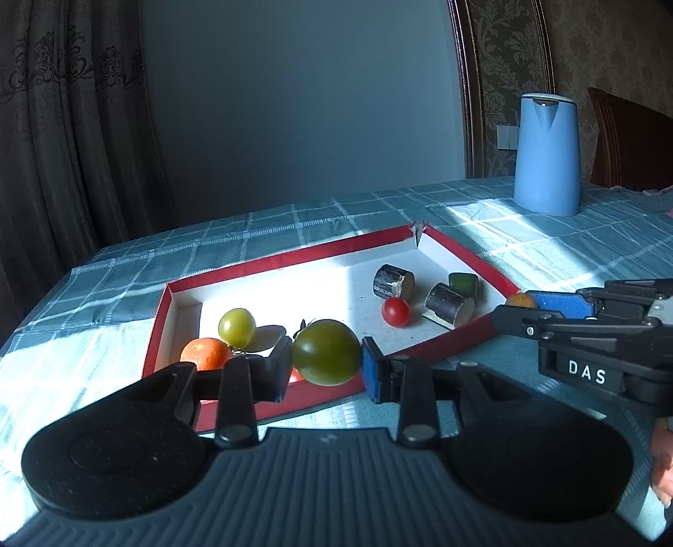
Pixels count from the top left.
Suppose the blue kettle gets bumped rightward in the photo. Does that move it toward the centre?
A: no
B: yes

A

To set a sponge in the opposite half of the image from the blue kettle, should the robot put it in the right or left half?
A: right
B: left

B

Is the red cherry tomato seen at (396, 312) the wrong answer to 'which is more to the right in this image, the red cherry tomato seen at (396, 312) or the orange fruit seen at (209, 354)?'
A: no
B: yes

A

Suppose the photo is turned upside down. Does the blue kettle end up nearer the top than the orange fruit seen at (209, 354)?
A: yes
B: no

B

If this image loads line by line from the bottom up, which of the blue kettle or the orange fruit seen at (209, 354) appears on screen first?
A: the blue kettle
B: the orange fruit

B

Comparing closeness to the camera, which of these claims is a mistake: the blue kettle is nearer or the red cherry tomato seen at (396, 312) is nearer?
A: the blue kettle is nearer
B: the red cherry tomato is nearer

A

